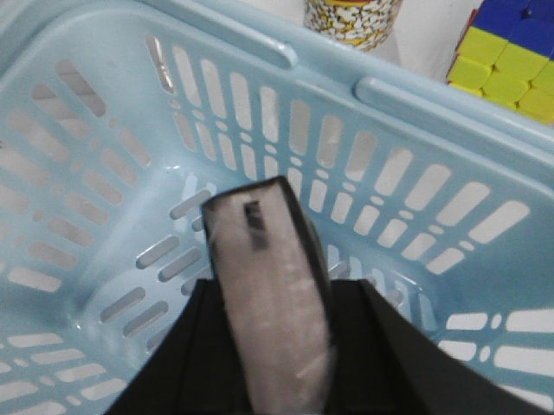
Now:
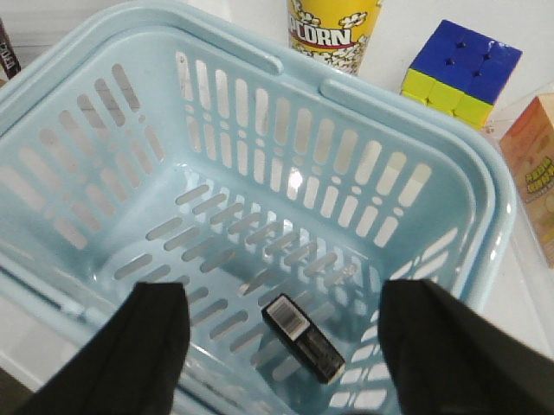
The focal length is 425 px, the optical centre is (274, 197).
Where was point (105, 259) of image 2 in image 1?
[87, 297]
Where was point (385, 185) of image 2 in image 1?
[450, 216]
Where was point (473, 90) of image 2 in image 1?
out of view
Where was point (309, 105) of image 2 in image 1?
[339, 112]
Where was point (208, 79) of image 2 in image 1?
[192, 70]
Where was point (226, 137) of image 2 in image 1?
[225, 138]
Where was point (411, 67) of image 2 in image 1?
[473, 24]
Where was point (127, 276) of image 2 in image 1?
[117, 317]
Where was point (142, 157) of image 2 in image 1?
[121, 168]
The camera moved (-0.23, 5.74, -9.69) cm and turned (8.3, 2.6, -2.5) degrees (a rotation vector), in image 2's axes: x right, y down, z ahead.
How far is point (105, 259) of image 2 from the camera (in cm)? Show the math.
In image 1: (87, 297)
Lens distortion: small
Without the rotation = (87, 297) rotated by (-8.3, -2.6, 2.5) degrees = (48, 358)
Disparity in y = 358 - 259 = 99 px
Pixels from centre = 358 - 197 = 161 px
Depth = (focal length × move down - pixels from centre × move ahead) / disparity = (425 × 5.74 - 161 × (-9.69)) / 99 = (2439.5 - (-1560.09)) / 99 = 3999.59 / 99 = 40.4 cm
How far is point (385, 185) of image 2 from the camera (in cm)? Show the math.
In image 1: (450, 216)
Lens distortion: small
Without the rotation = (450, 216) rotated by (-8.3, -2.6, 2.5) degrees = (428, 285)
Disparity in y = 285 - 185 = 100 px
Pixels from centre = 285 - 197 = 88 px
Depth = (focal length × move down - pixels from centre × move ahead) / disparity = (425 × 5.74 - 88 × (-9.69)) / 100 = (2439.5 - (-852.72)) / 100 = 3292.22 / 100 = 32.9 cm
